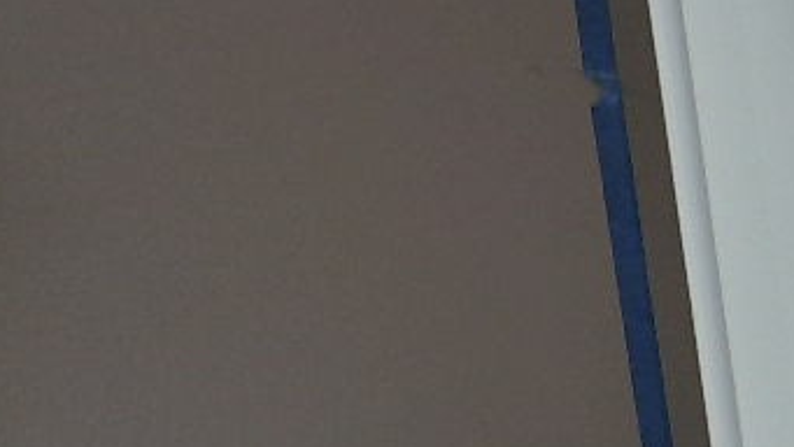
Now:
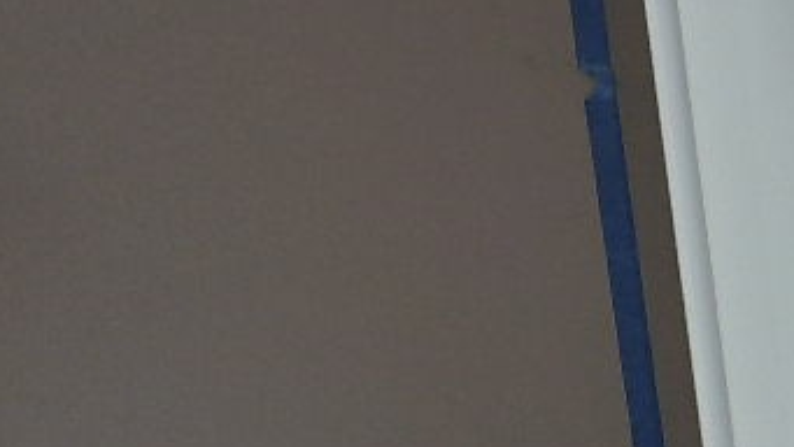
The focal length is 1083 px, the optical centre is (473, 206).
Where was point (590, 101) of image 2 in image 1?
[596, 107]
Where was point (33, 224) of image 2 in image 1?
[48, 234]
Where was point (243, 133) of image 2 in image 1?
[253, 142]
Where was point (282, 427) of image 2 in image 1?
[294, 433]
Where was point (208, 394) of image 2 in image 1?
[221, 401]
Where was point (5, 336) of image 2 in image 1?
[21, 344]
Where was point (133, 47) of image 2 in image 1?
[145, 58]
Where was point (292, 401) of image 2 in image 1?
[303, 407]
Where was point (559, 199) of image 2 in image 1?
[567, 204]
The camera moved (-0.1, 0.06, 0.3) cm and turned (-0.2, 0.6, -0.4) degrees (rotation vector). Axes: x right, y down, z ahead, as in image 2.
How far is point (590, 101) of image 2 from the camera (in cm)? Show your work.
Same point in image 1: (596, 107)
Lens distortion: small
Corrected for the turn = (596, 107) rotated by (0.2, -0.6, 0.4) degrees = (585, 104)
Parallax in x = 585 - 590 = -5 px, too small to triangulate
Depth by eye ~ 33.3 cm
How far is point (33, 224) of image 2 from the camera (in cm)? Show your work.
Same point in image 1: (48, 234)
Lens distortion: small
Corrected for the turn = (48, 234) rotated by (0.2, -0.6, 0.4) degrees = (35, 227)
Parallax in y = 227 - 224 = 3 px, too small to triangulate
Depth by eye ~ 34.2 cm
